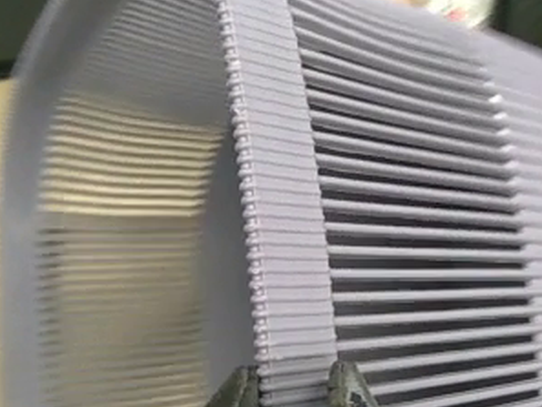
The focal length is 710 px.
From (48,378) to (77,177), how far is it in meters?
0.08

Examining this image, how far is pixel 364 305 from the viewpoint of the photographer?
6.16 inches

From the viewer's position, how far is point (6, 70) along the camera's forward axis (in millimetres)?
405

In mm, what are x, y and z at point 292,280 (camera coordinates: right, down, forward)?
(4, 15, 138)

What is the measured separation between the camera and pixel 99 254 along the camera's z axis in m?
0.32

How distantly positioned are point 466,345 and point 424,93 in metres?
0.07

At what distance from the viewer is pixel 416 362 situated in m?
0.16

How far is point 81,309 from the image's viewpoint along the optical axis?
1.009 feet

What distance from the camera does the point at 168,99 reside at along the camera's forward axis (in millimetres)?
297

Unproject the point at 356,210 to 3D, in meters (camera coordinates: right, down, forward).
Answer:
(0.019, 0.002, 0.159)

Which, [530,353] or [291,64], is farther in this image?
[530,353]

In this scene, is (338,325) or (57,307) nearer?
(338,325)

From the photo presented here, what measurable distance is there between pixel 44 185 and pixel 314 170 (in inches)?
7.25

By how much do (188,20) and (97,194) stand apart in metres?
0.10

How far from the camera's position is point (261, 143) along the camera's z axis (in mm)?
144

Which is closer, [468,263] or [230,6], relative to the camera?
[230,6]

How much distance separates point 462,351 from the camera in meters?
0.17

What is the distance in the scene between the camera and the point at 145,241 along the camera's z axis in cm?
32.4

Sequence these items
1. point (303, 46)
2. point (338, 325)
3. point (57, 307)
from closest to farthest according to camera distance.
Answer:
point (338, 325) → point (303, 46) → point (57, 307)

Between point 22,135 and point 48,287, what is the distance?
0.06 metres

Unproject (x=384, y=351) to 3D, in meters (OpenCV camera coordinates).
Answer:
(0.026, 0.034, 0.158)

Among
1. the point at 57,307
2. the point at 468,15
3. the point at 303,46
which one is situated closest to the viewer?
the point at 303,46

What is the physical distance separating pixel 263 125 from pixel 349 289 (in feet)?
0.13
